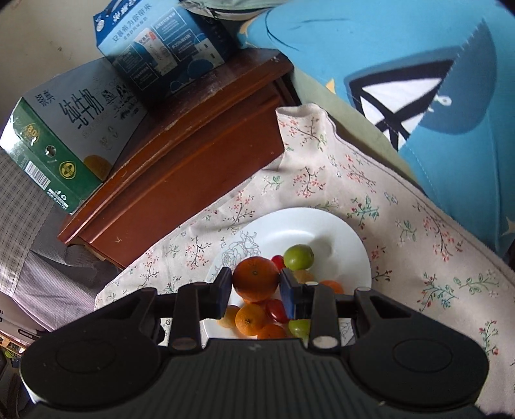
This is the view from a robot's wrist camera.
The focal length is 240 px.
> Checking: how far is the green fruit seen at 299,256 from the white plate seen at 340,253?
About 4.6 centimetres.
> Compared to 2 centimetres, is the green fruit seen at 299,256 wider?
Yes.
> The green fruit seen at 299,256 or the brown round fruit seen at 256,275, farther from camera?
The green fruit.
